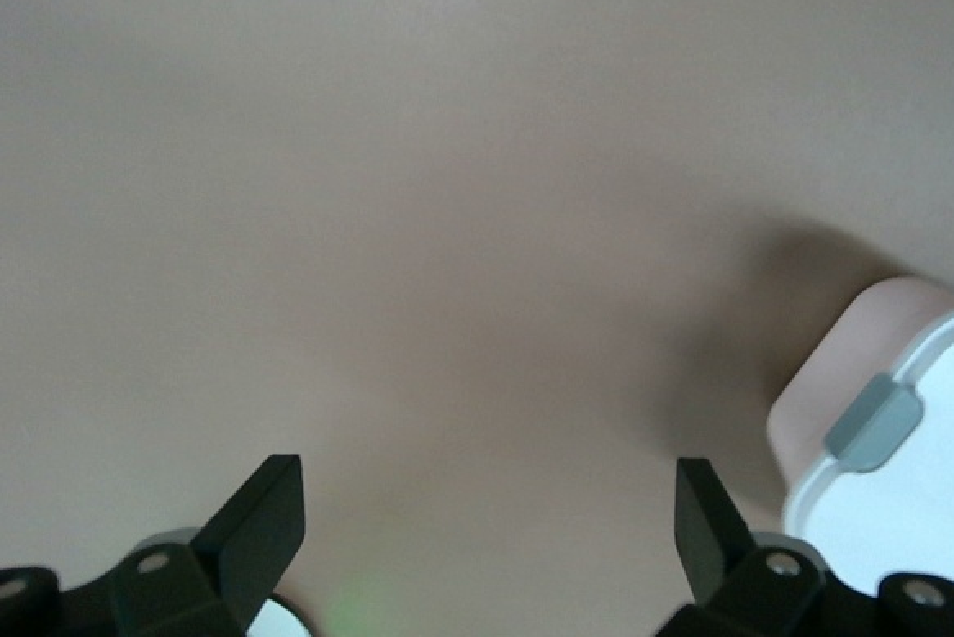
Based on this wrist cam shot, is the lid @ (933, 485) left of where the TCP is now? Return a boolean.
false
